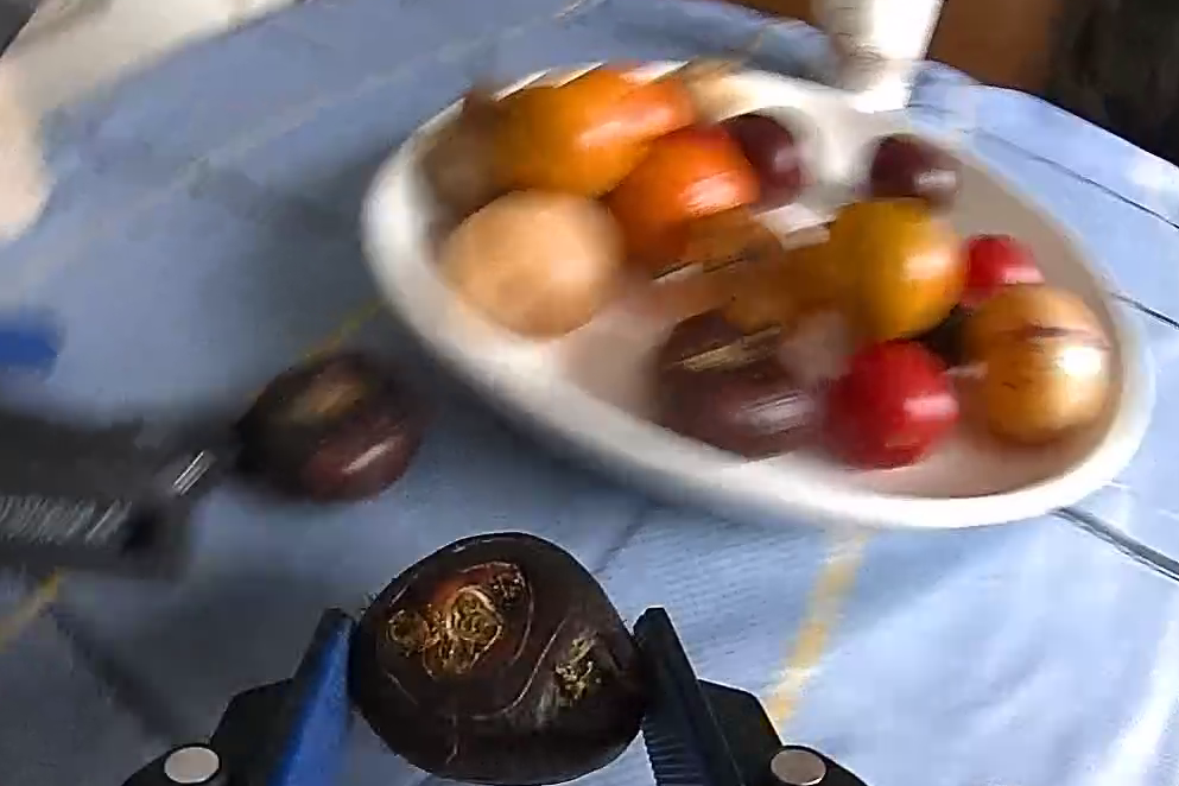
how wide would u say the dark fruit at (494, 678) is
Answer in cm. Number only.
4.2
What's the depth of the dark fruit at (494, 678) in this frame (cm)? Number only.
10.5
